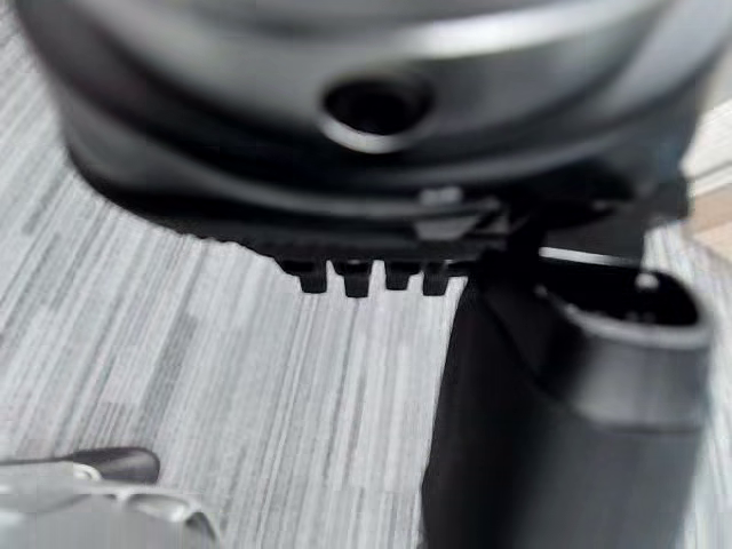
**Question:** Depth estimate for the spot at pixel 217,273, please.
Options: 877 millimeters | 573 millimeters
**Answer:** 573 millimeters

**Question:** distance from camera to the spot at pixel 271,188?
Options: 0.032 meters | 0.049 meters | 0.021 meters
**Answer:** 0.049 meters

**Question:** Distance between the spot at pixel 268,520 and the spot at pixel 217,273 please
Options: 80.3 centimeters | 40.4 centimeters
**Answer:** 40.4 centimeters

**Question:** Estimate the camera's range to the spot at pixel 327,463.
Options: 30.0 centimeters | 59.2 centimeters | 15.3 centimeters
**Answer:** 59.2 centimeters

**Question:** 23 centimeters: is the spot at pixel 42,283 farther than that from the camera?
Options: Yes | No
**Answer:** Yes

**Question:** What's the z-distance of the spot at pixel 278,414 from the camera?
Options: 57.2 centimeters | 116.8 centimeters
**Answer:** 57.2 centimeters

